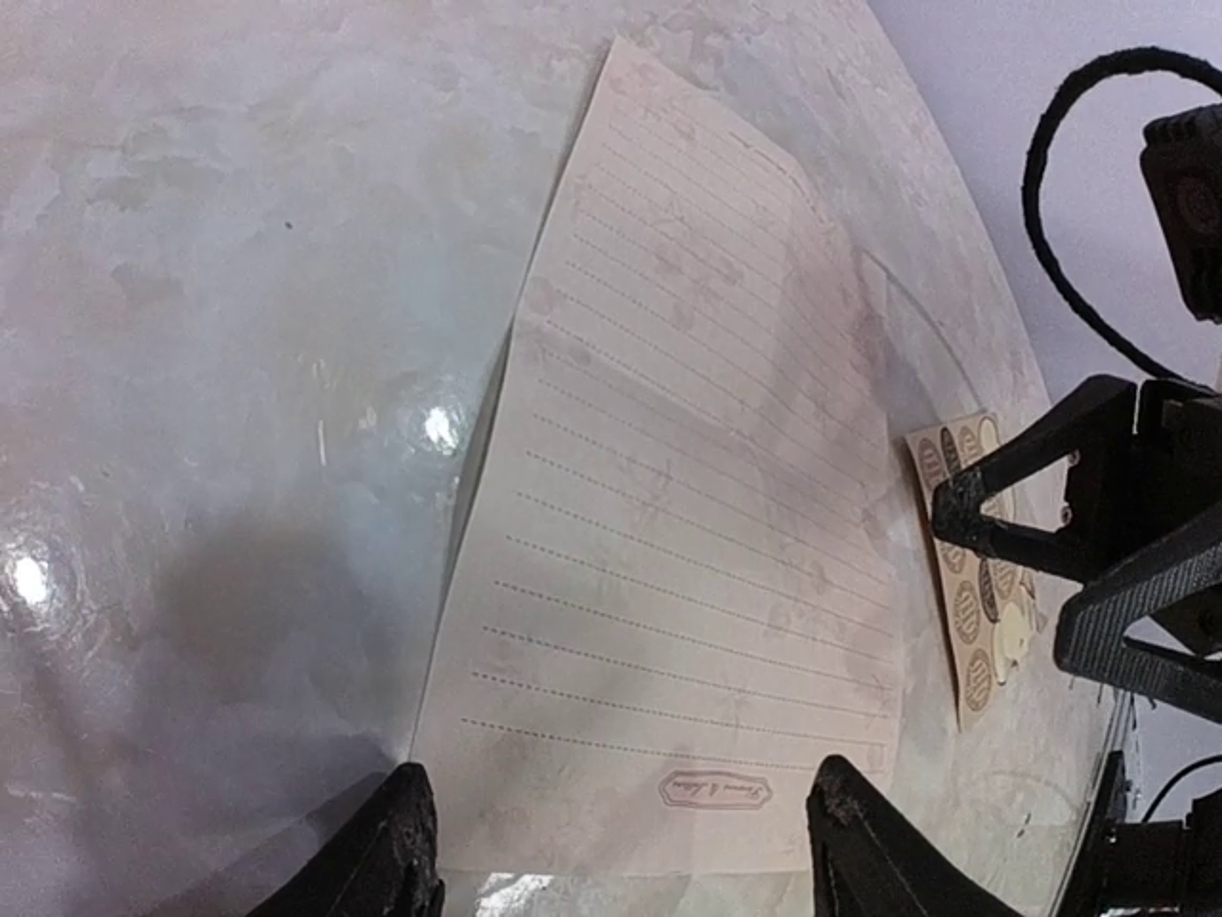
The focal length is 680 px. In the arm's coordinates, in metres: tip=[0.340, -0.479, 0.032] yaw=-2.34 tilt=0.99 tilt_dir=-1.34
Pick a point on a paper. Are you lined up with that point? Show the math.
Paper: pixel (669, 625)
Spot straight below the gripper: (540, 777)
Error right in the image ≈ 0.032 m
Error up in the image ≈ 0.029 m
Image right, in the arm's axes = (cos(yaw), sin(yaw)) = (cos(-2.34), sin(-2.34)) = (-0.696, -0.718)
Image up, in the arm's axes = (-sin(yaw), cos(yaw)) = (0.718, -0.696)
Move = error right · image right + error up · image up = 0.032 · (-0.696, -0.718) + 0.029 · (0.718, -0.696) = (-0.001, -0.043) m
Target = tip + move = (0.340, -0.479) + (-0.001, -0.043) = (0.339, -0.522) m
Length of the move = √((-0.001)² + (-0.043)²) = 0.043 m
Lined up (within 0.02 m)? 0.043 ≥ 0.02, so no
